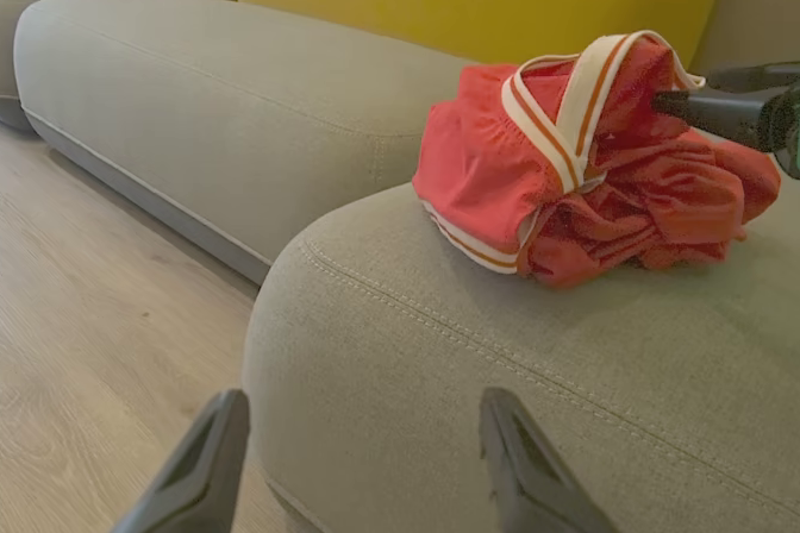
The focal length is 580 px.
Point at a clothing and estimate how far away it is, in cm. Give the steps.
Pixel: (587, 175)
Endpoints: (575, 54), (610, 268)
Apparent size = √((610 - 575)² + (268 - 54)²) = 217 px
Actual size ≈ 12.5 cm
Distance from the camera = focal length × actual size / apparent size = 580 × 12.5 / 217 = 33.4 cm
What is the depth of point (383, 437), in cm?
38.9
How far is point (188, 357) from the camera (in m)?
0.838
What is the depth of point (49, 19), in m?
1.169
